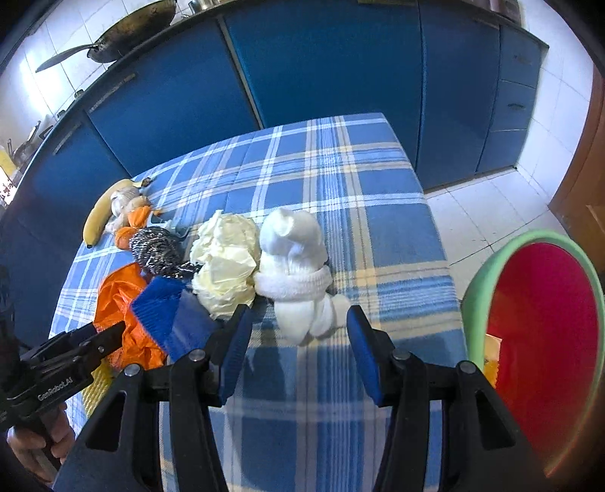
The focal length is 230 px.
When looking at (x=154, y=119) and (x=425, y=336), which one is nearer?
(x=425, y=336)

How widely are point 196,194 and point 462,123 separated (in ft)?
2.767

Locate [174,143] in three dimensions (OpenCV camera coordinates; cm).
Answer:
(-31.1, -26.2, 46.4)

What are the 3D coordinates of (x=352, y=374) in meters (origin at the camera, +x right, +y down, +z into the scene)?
(0.030, 0.071, 0.119)

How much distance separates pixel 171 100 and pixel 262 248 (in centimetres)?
49.4

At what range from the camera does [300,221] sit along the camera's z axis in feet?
0.346

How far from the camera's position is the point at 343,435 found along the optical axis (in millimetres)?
99

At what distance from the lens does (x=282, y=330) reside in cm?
13.0

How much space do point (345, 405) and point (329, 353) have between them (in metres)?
0.034

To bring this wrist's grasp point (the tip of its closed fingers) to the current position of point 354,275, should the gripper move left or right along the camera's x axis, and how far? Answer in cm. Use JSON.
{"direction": "right", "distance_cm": 3.5}

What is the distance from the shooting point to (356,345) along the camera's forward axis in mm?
93

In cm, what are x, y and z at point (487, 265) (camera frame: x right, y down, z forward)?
(15.8, 1.3, 15.0)

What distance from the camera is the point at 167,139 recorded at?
44.6 cm

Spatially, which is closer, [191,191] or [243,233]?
[243,233]

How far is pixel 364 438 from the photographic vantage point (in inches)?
3.76

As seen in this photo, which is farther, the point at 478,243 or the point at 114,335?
the point at 478,243

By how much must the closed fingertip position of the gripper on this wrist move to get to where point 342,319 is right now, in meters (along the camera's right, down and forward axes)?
(0.024, 0.005, 0.004)

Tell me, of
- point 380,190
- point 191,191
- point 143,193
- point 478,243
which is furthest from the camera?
point 478,243

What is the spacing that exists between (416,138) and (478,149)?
0.365m

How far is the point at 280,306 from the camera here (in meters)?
0.128

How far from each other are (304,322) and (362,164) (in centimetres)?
16.4

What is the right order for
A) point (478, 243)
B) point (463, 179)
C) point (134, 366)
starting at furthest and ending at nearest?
point (463, 179)
point (478, 243)
point (134, 366)

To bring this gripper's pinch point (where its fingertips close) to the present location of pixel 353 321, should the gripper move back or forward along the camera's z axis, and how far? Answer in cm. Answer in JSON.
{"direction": "back", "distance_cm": 2.7}

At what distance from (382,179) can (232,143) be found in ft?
0.737

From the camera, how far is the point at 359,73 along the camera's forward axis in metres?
0.423

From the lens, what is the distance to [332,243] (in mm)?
170

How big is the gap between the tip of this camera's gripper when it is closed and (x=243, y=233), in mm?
60
